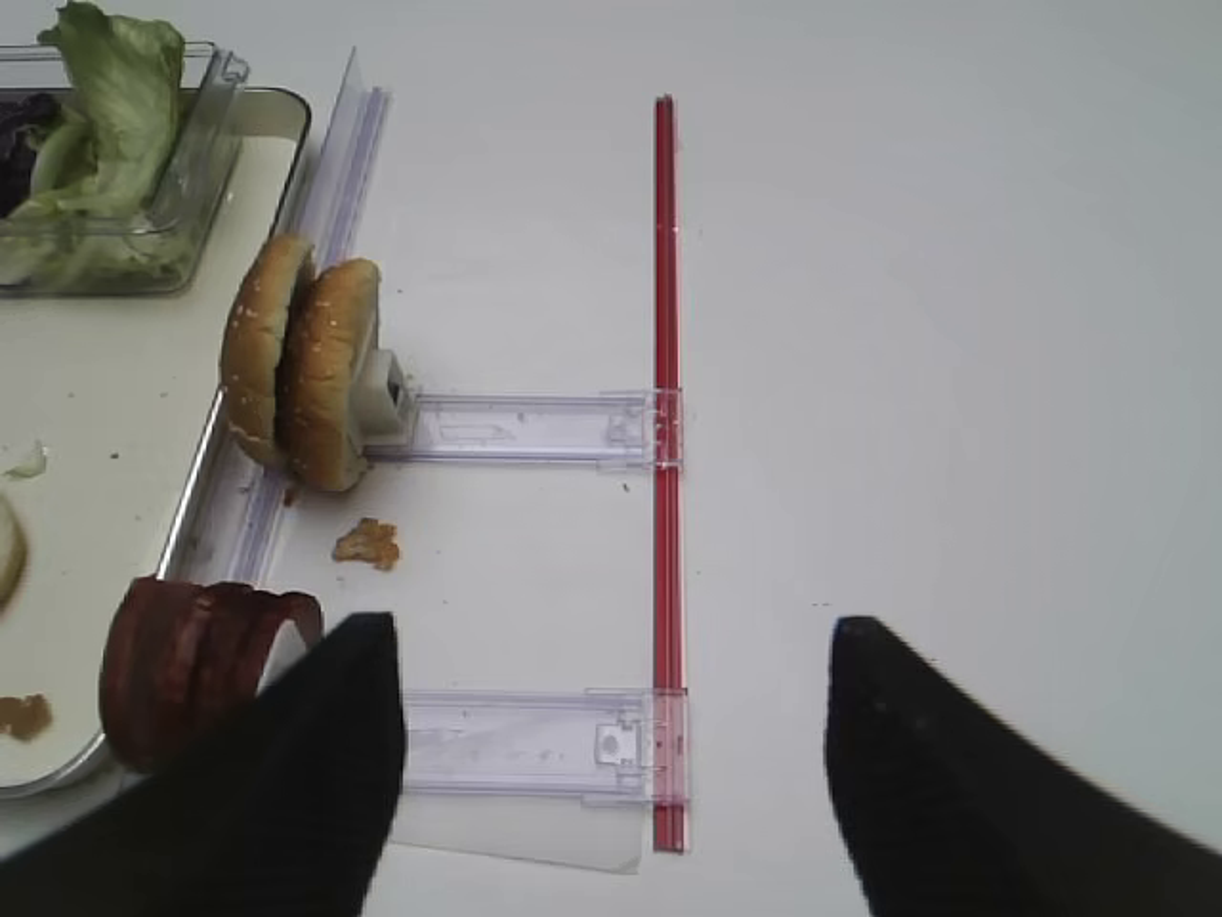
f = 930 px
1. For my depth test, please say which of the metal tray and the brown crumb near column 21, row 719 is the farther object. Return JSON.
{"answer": "metal tray"}
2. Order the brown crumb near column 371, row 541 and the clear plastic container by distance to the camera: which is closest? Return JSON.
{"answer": "brown crumb"}
